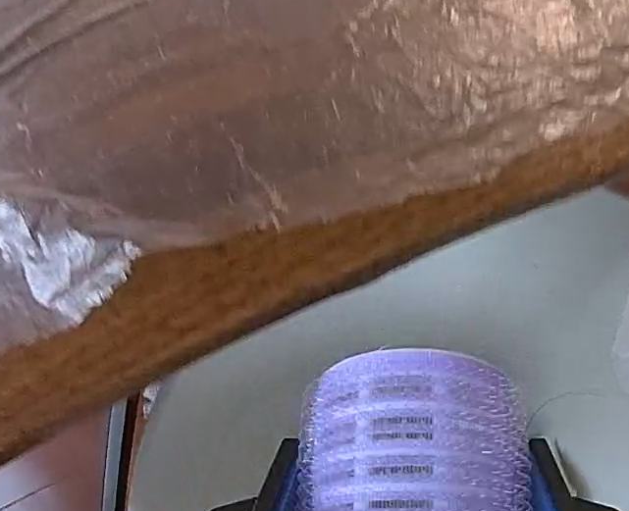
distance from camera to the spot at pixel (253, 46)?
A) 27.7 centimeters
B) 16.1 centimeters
B) 16.1 centimeters
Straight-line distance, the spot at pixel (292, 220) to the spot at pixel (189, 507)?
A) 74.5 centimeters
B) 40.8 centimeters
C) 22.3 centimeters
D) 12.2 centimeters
D) 12.2 centimeters
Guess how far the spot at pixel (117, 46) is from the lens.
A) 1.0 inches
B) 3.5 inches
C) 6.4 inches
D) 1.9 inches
C) 6.4 inches
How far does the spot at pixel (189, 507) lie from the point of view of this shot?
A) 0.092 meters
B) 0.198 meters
B) 0.198 meters
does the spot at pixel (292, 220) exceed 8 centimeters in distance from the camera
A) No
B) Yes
B) Yes
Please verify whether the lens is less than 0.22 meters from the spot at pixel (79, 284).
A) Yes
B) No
A) Yes
